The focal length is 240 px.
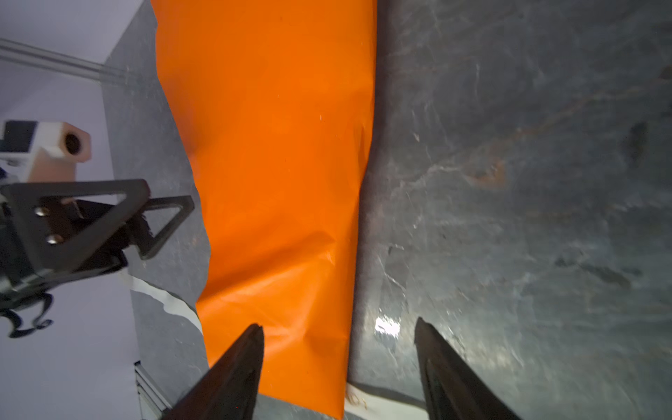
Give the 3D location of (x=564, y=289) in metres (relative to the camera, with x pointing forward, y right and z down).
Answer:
(0.119, 0.113, 0.042)

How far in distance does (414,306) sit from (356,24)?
178mm

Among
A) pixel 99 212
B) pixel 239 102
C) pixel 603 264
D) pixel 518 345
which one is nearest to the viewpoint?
pixel 603 264

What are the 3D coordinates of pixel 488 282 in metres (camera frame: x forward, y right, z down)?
(0.137, 0.087, 0.044)

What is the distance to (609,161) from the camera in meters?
0.106

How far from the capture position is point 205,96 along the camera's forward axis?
23.0 cm

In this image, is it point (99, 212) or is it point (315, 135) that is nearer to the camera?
point (315, 135)

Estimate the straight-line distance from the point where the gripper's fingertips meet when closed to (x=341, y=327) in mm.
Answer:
89

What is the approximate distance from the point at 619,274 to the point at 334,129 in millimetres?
162

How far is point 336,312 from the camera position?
0.170m

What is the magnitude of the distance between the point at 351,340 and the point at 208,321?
118 millimetres

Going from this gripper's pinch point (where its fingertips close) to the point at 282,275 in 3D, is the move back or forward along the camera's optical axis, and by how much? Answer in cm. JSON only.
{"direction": "forward", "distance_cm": 7.8}

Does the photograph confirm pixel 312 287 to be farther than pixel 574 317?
Yes

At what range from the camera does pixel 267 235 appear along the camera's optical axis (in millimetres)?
194

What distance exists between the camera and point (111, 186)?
0.189m

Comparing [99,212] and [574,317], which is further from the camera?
[99,212]

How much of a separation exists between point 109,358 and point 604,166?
0.952 metres

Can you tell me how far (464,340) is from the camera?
14.8 cm

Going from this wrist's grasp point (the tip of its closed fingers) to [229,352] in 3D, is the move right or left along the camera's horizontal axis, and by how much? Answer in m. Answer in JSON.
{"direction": "left", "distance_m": 0.034}

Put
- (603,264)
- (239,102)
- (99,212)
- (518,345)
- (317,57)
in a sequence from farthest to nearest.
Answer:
(99,212), (239,102), (317,57), (518,345), (603,264)

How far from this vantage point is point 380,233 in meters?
0.174

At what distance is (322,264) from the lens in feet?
0.537

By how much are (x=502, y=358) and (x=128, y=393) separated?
0.928 metres

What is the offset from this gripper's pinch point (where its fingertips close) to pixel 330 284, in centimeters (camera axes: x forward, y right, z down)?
(7.1, -0.5, 0.4)

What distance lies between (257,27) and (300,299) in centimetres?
19.8

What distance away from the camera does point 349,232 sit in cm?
15.8

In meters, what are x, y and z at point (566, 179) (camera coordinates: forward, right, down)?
(0.114, 0.110, -0.010)
